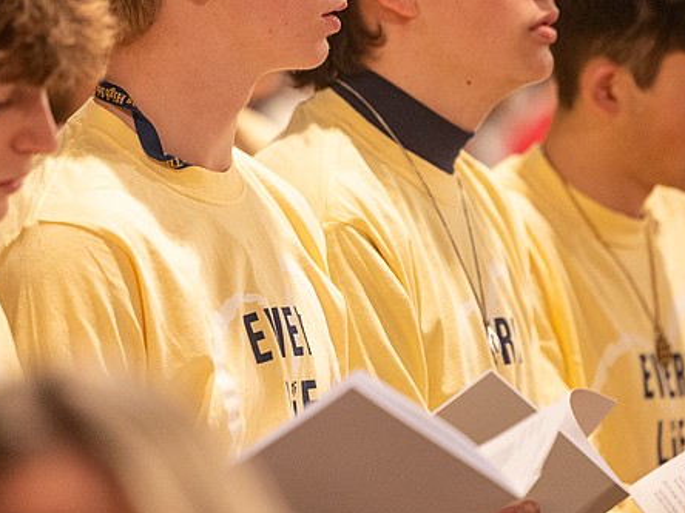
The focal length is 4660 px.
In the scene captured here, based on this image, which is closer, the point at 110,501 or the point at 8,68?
the point at 110,501

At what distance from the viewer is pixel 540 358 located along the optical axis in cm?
799

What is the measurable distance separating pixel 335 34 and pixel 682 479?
1.02m

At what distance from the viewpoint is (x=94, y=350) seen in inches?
237

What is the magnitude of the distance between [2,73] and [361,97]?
2.49 m

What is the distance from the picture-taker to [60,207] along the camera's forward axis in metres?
6.25

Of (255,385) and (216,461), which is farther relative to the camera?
(255,385)

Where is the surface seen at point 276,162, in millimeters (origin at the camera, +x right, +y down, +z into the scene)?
(-108, -155, 7658)

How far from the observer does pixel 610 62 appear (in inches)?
344

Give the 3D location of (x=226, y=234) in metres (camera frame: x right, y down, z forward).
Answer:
(-0.16, -0.03, 6.56)

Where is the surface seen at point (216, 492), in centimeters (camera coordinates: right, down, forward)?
(-9, 17, 344)

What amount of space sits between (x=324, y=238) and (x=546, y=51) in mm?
654

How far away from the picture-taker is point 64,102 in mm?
5867

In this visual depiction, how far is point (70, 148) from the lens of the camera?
6532mm

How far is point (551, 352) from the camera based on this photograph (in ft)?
26.9

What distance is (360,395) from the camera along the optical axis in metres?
4.89

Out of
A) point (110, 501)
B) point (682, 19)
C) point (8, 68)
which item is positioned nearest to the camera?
point (110, 501)

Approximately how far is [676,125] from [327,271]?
5.41 ft

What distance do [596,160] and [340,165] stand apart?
1294 millimetres

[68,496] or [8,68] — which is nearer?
[68,496]

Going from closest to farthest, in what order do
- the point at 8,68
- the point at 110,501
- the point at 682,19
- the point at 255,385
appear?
the point at 110,501
the point at 8,68
the point at 255,385
the point at 682,19

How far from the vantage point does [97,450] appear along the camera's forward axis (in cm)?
344

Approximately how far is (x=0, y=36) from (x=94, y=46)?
8.3 inches
